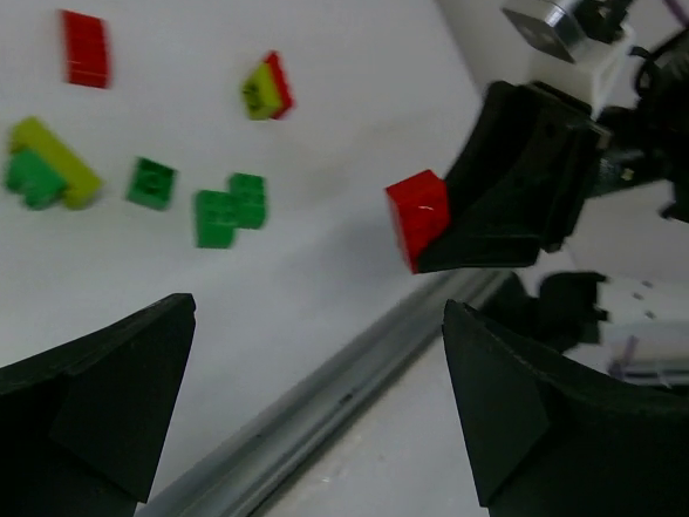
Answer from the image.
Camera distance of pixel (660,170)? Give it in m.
Estimated at 0.309 metres.
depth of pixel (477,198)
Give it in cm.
Roughly 29.2 centimetres.
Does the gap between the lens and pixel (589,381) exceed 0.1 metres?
no
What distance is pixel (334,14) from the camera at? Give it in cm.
About 59.7 centimetres from the camera.
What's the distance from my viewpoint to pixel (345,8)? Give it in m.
Pixel (345,8) sits about 0.615 metres away.
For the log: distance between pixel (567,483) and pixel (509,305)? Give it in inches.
My estimate is 22.9 inches.
